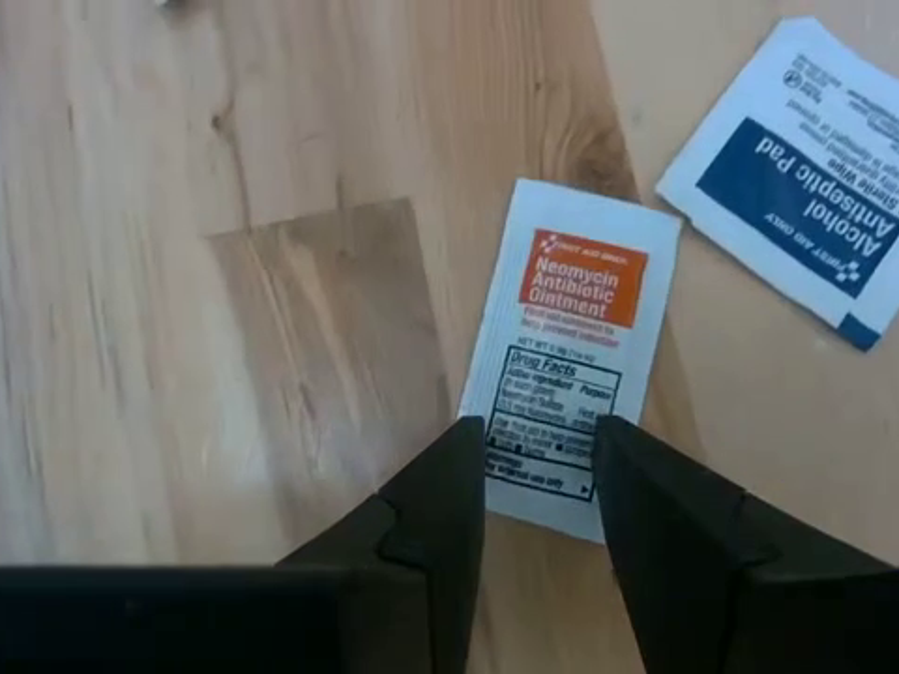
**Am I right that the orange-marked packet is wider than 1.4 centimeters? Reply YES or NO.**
YES.

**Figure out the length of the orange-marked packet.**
About 5.8 centimeters.

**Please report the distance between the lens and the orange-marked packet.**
About 10.7 centimeters.

